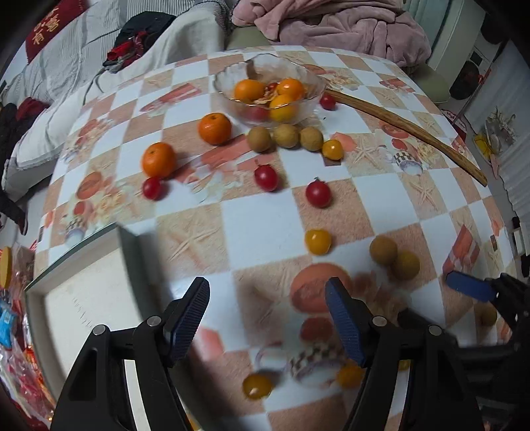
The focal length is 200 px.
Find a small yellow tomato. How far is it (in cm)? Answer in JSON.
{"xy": [317, 238], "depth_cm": 15.3}
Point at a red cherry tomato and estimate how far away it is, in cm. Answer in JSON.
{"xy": [265, 177], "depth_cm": 17.1}
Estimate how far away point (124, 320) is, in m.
0.136
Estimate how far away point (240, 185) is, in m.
0.188
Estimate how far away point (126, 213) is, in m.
0.177
